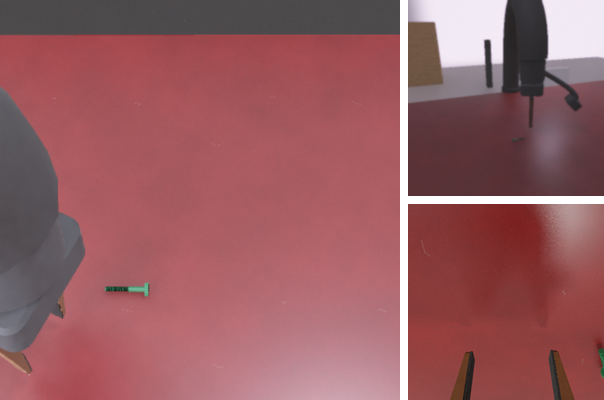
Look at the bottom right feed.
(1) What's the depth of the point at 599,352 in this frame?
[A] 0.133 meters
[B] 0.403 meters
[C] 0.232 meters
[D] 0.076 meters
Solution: [A] 0.133 meters
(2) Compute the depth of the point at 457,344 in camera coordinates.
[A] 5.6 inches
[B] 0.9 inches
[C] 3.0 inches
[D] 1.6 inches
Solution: [A] 5.6 inches
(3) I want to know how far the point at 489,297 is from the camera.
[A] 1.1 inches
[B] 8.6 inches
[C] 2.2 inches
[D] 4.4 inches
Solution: [D] 4.4 inches
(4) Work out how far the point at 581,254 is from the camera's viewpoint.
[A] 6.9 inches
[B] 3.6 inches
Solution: [B] 3.6 inches
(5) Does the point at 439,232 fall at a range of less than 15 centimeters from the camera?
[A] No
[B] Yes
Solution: [B] Yes
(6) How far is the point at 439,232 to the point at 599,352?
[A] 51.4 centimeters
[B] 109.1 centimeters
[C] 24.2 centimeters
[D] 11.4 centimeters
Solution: [D] 11.4 centimeters
